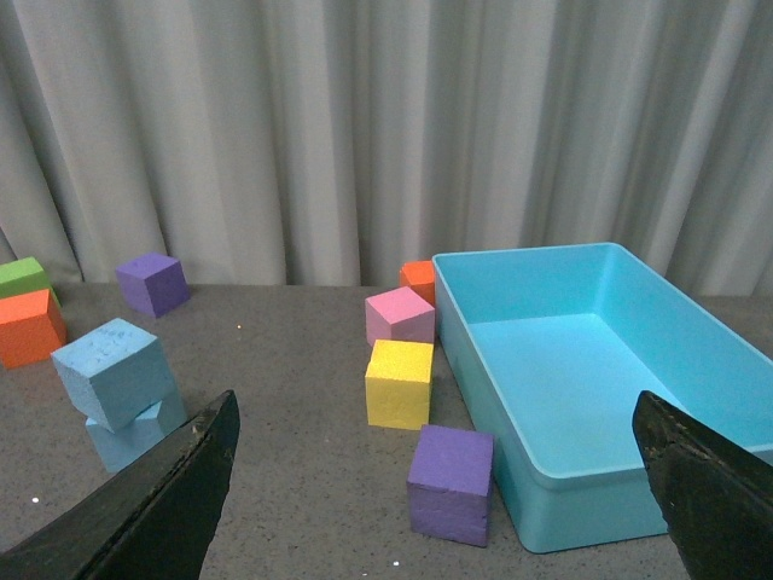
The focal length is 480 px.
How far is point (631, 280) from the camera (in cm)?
56.4
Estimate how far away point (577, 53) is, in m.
0.60
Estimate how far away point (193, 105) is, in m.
0.59
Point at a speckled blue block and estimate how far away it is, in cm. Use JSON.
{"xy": [114, 371], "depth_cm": 37.0}
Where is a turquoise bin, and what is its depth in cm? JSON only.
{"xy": [557, 335], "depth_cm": 59.7}
